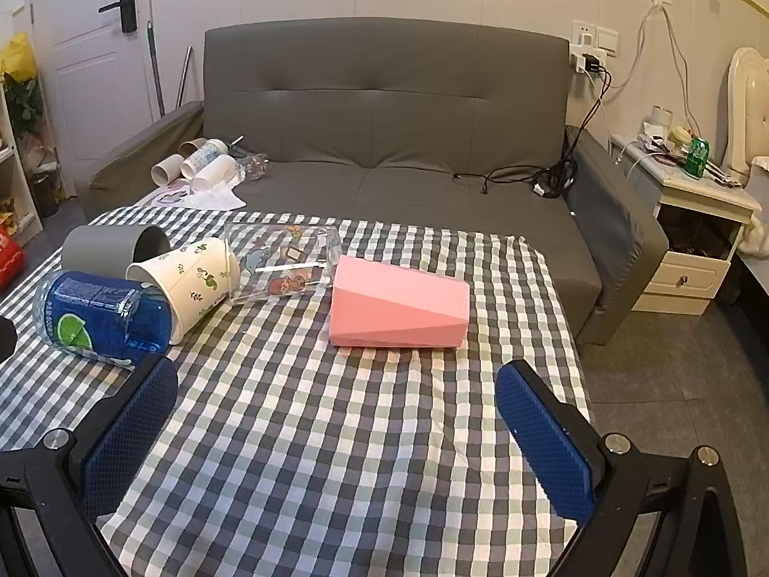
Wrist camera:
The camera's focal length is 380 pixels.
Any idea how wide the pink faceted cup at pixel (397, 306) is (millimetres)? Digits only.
57
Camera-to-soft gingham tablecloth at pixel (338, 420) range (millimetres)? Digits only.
232
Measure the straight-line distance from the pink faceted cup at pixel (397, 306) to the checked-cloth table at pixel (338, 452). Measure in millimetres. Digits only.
103
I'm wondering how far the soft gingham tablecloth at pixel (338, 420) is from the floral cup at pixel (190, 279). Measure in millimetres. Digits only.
150
